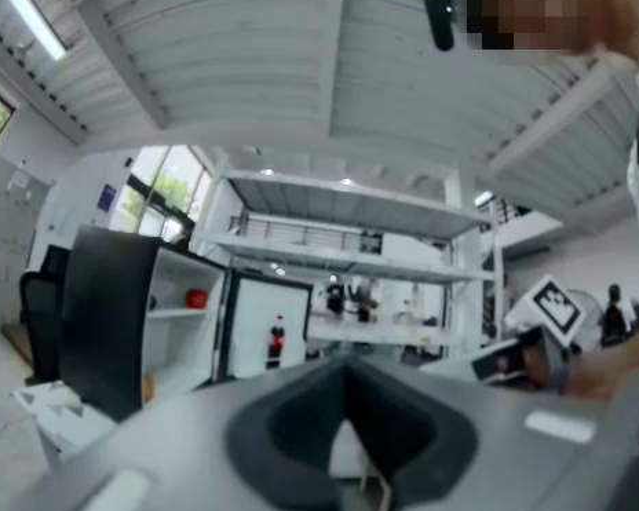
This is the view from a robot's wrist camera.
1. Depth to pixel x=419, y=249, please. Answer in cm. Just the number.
409.4
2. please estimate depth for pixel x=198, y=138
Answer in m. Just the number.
1.961
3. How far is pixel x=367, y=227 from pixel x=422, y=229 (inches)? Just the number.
19.0
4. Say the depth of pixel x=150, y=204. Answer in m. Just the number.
3.880
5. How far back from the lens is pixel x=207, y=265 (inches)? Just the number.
25.5
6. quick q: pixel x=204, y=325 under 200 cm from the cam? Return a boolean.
true
